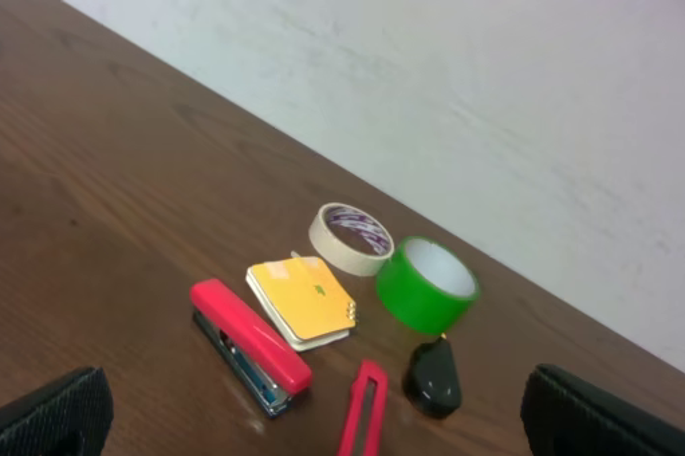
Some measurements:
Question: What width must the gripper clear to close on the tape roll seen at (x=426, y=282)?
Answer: About 8.0 cm

